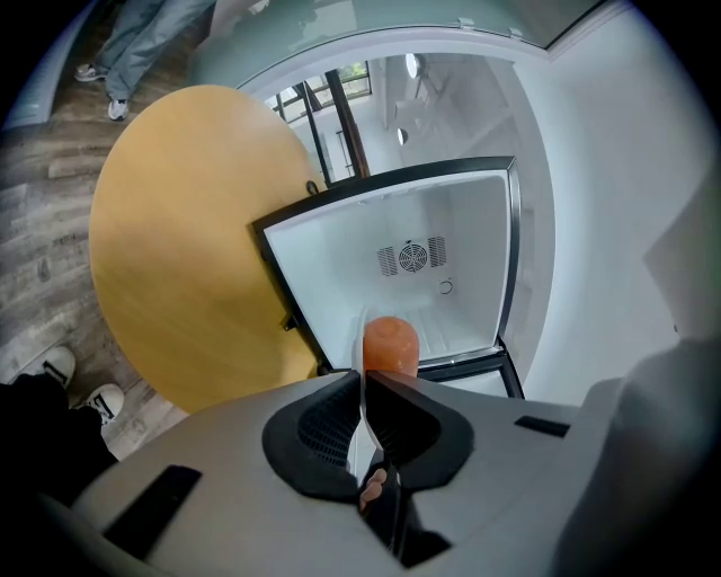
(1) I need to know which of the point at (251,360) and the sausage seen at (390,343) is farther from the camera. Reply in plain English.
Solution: Looking at the point at (251,360) and the sausage seen at (390,343), the one further back is the point at (251,360).
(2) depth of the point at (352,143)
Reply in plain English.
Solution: The point at (352,143) sits 76.0 cm from the camera.
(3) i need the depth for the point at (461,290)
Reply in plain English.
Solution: The point at (461,290) appears at a camera distance of 46.3 cm.
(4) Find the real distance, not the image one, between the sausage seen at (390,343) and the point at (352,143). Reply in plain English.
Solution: From the sausage seen at (390,343) to the point at (352,143) it is 104.0 cm.
